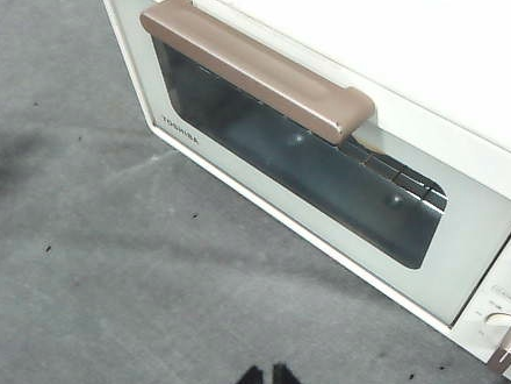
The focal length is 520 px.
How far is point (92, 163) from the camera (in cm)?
48.4
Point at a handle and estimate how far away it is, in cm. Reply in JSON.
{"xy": [256, 71], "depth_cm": 25.8}
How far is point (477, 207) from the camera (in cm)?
24.8
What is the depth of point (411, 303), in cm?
36.4
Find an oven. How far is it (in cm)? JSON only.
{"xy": [441, 270], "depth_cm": 30.9}
